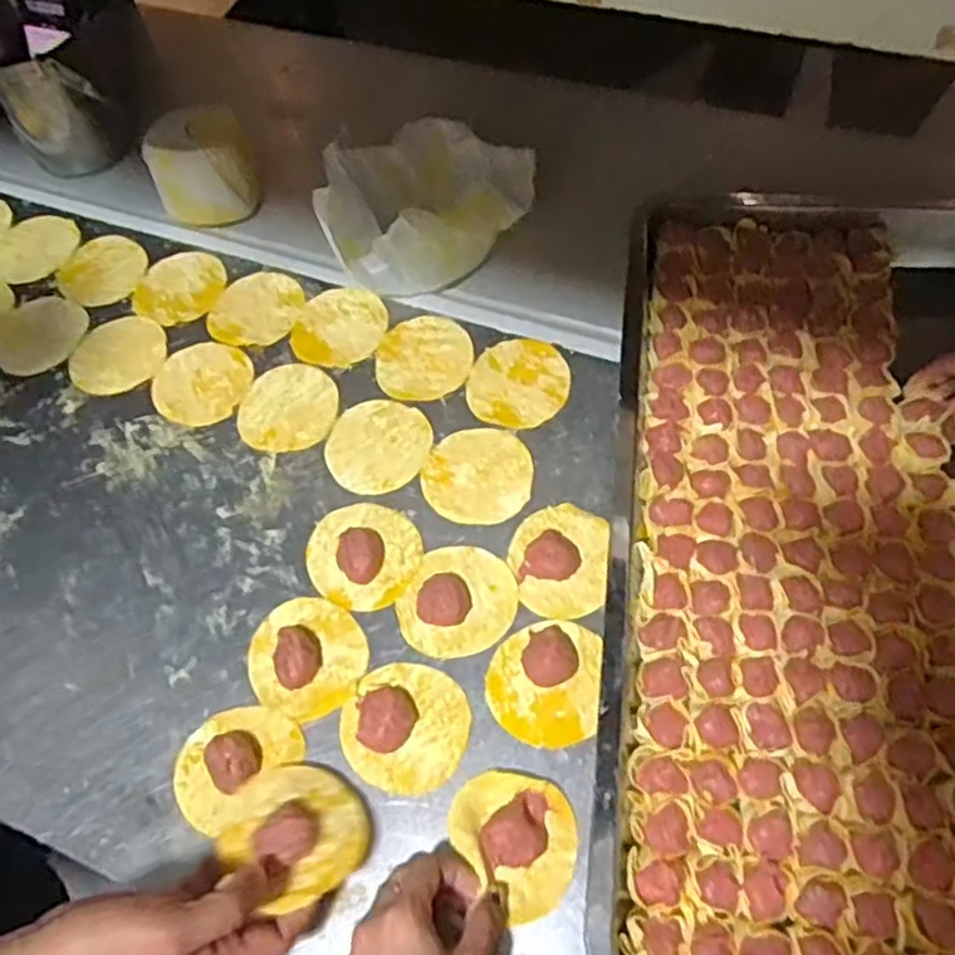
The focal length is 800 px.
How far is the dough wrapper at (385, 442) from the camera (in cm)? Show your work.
Opposite edges: (324, 447), (432, 447)
Real span ~ 8.8 cm
Span in the image = 432 - 324 = 108 px
Depth = focal length * real span / span in the image = 800 * 8.8 / 108 = 65.2 cm
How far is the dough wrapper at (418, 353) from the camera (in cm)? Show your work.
Opposite edges: (374, 358), (474, 358)
Real span ~ 8.6 cm
Span in the image = 474 - 374 = 100 px
Depth = focal length * real span / span in the image = 800 * 8.6 / 100 = 68.8 cm
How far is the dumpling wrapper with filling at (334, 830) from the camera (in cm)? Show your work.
Opposite edges: (230, 868), (345, 779)
Real span ~ 8.8 cm
Span in the image = sqrt((345 - 230)**2 + (868 - 779)**2) = 145 px
Depth = focal length * real span / span in the image = 800 * 8.8 / 145 = 48.6 cm
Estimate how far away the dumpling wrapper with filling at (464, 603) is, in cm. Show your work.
Opposite edges: (394, 604), (519, 603)
Real span ~ 8.8 cm
Span in the image = sqrt((519 - 394)**2 + (604 - 603)**2) = 125 px
Depth = focal length * real span / span in the image = 800 * 8.8 / 125 = 56.3 cm
